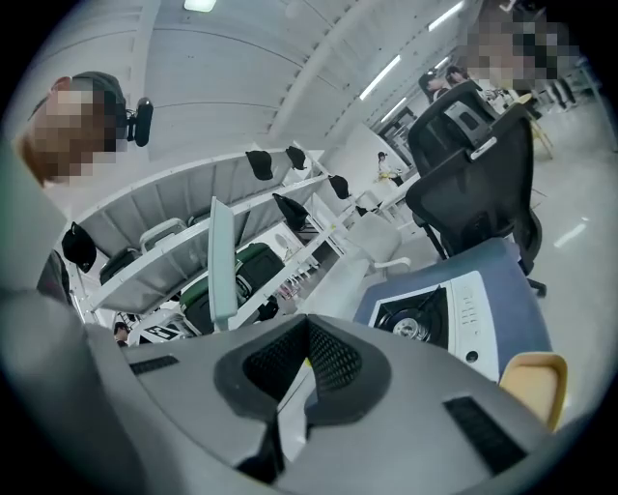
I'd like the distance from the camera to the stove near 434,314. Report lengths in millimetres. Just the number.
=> 262
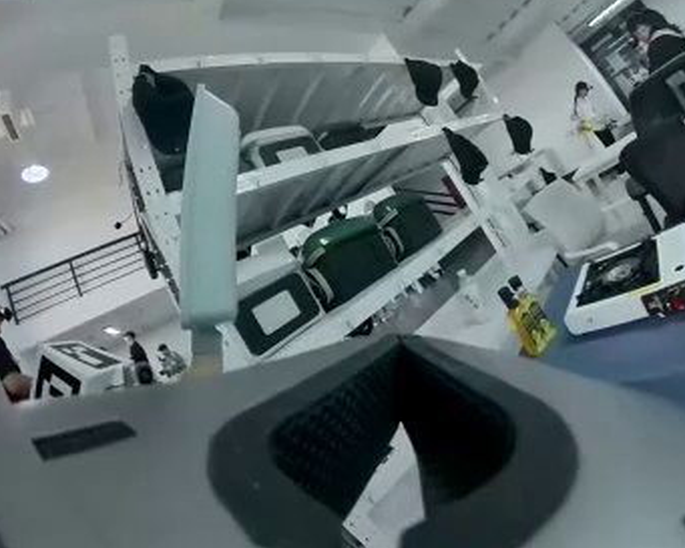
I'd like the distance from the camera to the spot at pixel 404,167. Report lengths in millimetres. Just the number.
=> 1636
